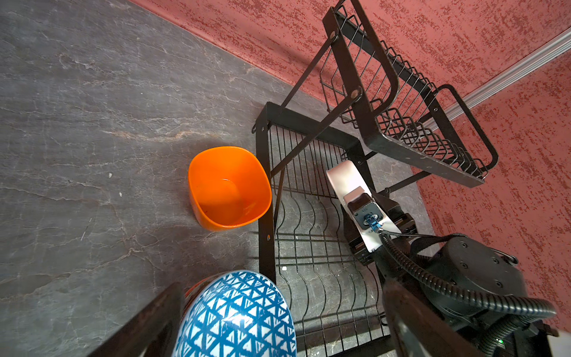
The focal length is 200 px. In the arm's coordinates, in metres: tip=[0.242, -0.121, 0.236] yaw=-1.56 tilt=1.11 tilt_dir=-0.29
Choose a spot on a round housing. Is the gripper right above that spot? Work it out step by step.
Round housing: at (472, 266)
Where the gripper would land: (211, 300)
Gap right in the image ≈ 0.214 m
Gap up in the image ≈ 0.027 m
Image right, in the arm's axes = (cos(yaw), sin(yaw)) = (cos(-1.56), sin(-1.56)) = (0.011, -1.000)
Image up, in the arm's axes = (-sin(yaw), cos(yaw)) = (1.000, 0.011)
Move = gap right × image right + gap up × image up = 0.214 × (0.011, -1.000) + 0.027 × (1.000, 0.011) = (0.029, -0.214) m
Target = tip + move = (0.242, -0.121) + (0.029, -0.214) = (0.271, -0.335) m
Length of the move = √(0.029² + (-0.214)²) = 0.216 m
Lined up (within 0.02 m)? 0.216 ≥ 0.02, so no
